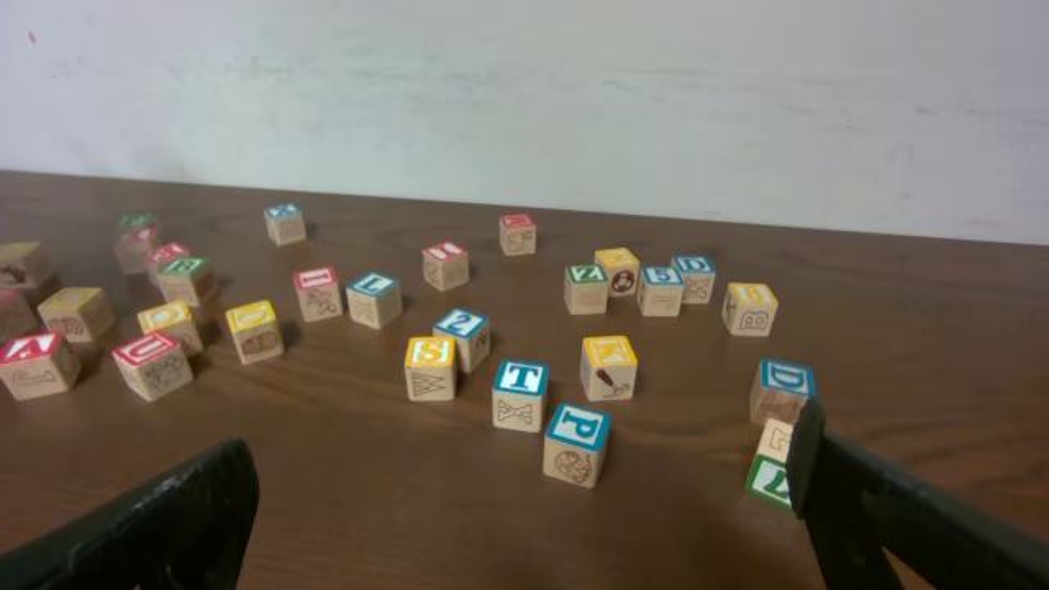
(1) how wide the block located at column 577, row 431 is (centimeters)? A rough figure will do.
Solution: ~3 centimeters.
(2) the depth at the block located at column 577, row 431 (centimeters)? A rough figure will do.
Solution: ~28 centimeters.
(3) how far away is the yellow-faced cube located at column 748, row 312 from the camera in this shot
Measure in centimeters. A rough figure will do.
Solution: ~40 centimeters.
